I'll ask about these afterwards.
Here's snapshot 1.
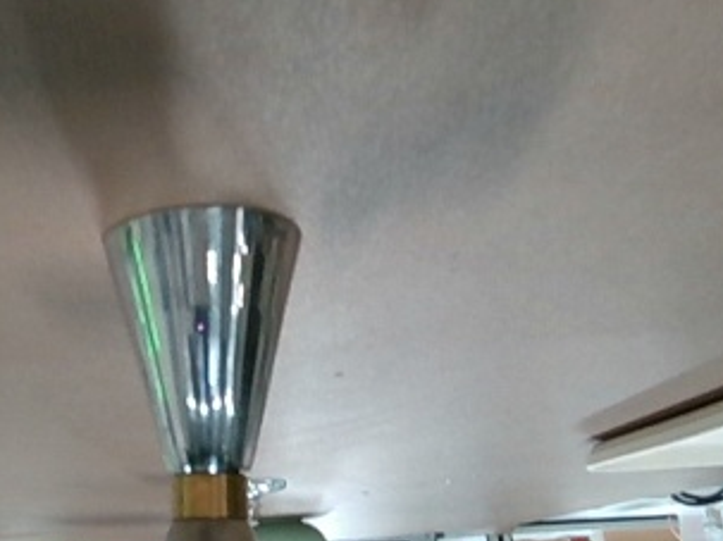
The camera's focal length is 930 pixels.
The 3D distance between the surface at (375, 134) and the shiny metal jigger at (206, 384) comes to 5.8 cm.
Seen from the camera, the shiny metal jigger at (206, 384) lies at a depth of 17.2 cm.
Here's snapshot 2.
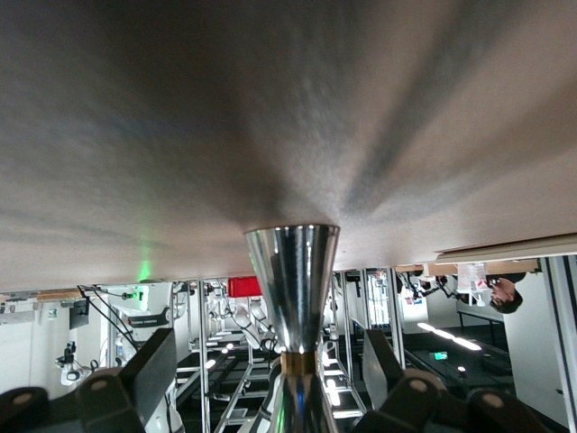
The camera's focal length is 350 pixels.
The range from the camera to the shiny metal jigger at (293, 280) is 13.4 cm.
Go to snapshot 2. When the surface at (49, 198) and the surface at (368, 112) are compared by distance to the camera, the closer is the surface at (368, 112).
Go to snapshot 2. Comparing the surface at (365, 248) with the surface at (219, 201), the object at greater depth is the surface at (365, 248).
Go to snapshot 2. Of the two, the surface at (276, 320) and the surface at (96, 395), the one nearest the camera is the surface at (96, 395).
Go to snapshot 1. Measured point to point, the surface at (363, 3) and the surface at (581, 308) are 16.8 cm apart.
